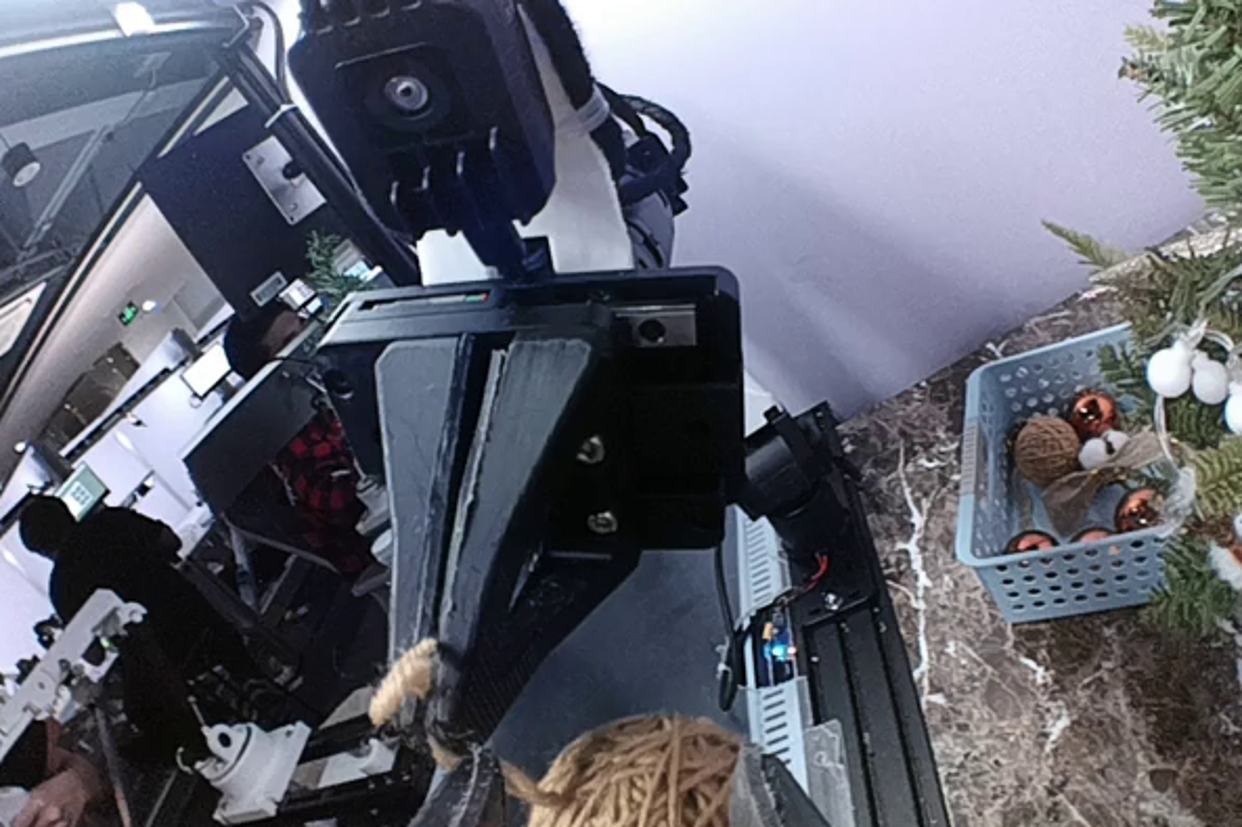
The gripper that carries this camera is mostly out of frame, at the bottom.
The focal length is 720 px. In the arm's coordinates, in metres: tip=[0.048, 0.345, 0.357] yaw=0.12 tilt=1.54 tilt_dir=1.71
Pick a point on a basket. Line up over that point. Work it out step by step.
Basket: at (1106, 574)
Going straight down, the gripper lands at: (653, 815)
Offset right in the image ≈ 0.163 m
Offset up in the image ≈ 0.222 m
Image right, in the arm's axes = (cos(yaw), sin(yaw)) = (cos(0.12), sin(0.12)) = (0.993, 0.120)
Image up, in the arm's axes = (-sin(yaw), cos(yaw)) = (-0.120, 0.993)
Move = offset right × image right + offset up × image up = 0.163 × (0.993, 0.120) + 0.222 × (-0.120, 0.993) = (0.135, 0.240) m
Target = tip + move = (0.048, 0.345) + (0.135, 0.240) = (0.183, 0.585) m
Distance to move = √(0.135² + 0.240²) = 0.275 m
Already lined up (within 0.02 m)? 0.275 ≥ 0.02, so no
